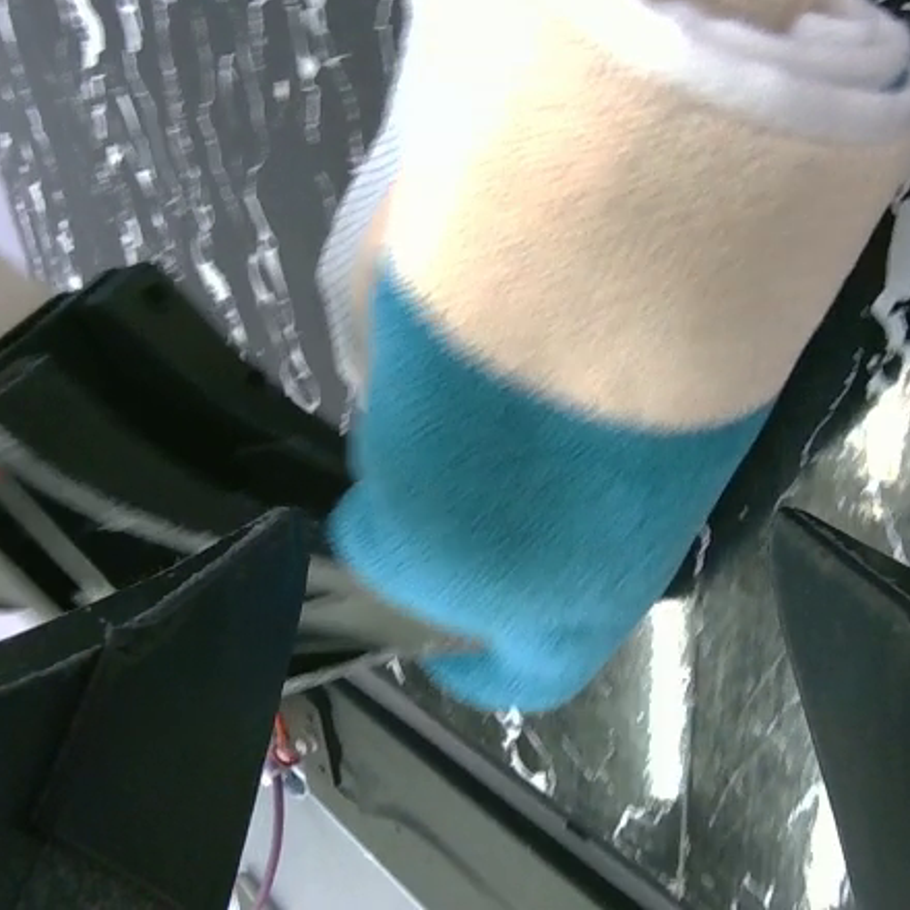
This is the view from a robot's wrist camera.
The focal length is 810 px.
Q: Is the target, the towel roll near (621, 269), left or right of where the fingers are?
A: right
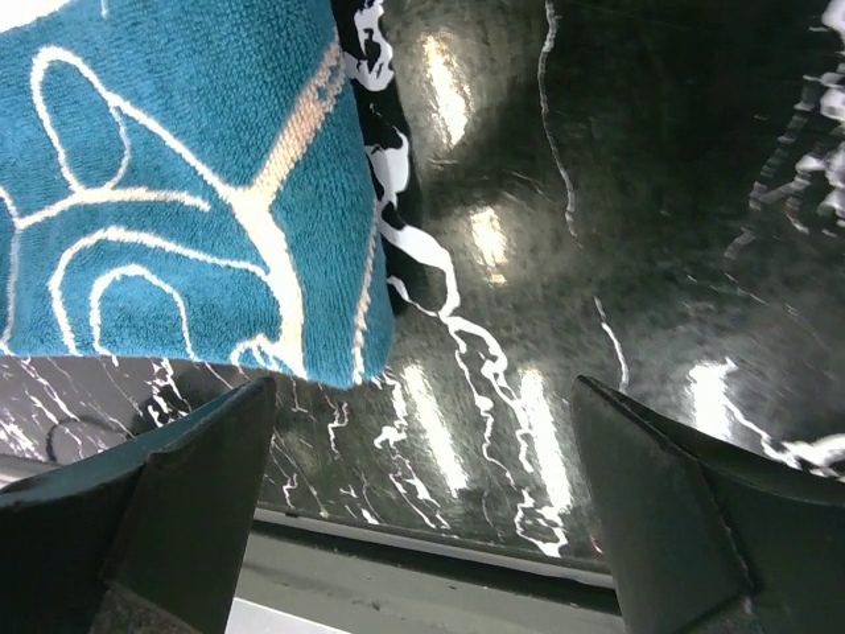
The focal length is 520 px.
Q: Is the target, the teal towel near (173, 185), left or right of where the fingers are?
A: left
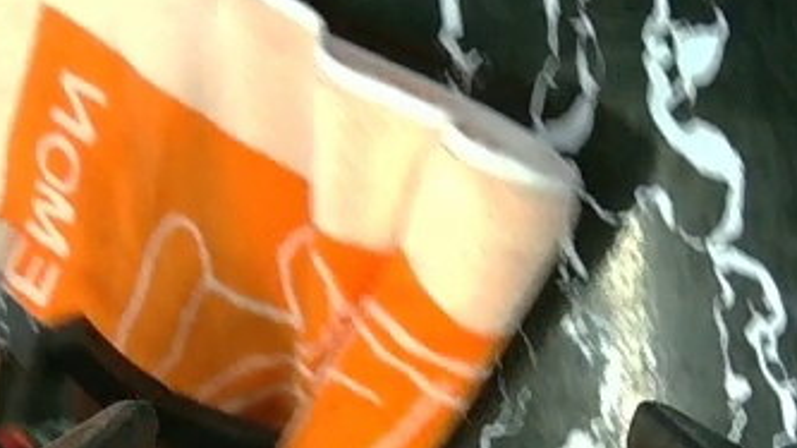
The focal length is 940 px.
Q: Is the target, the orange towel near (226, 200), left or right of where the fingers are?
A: left
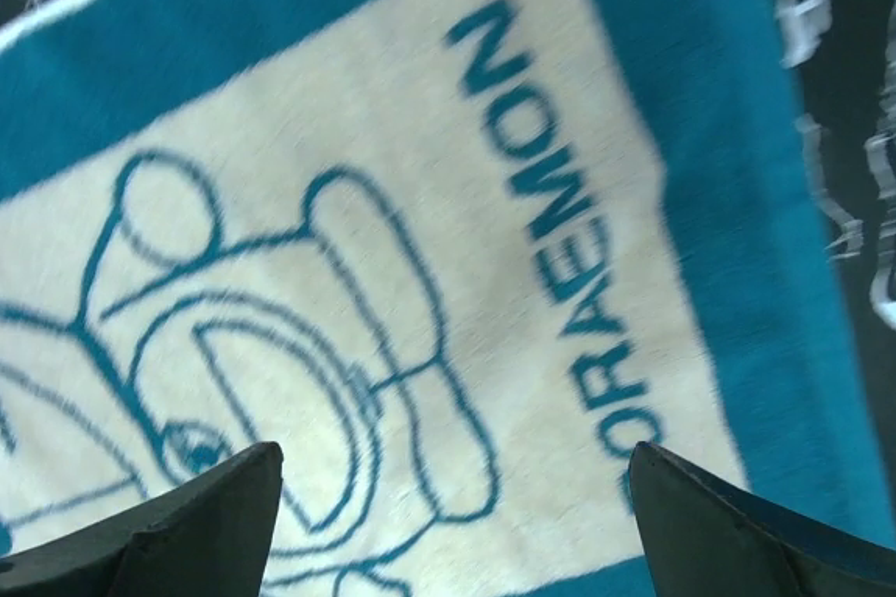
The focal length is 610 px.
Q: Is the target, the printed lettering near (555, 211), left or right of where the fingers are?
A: right
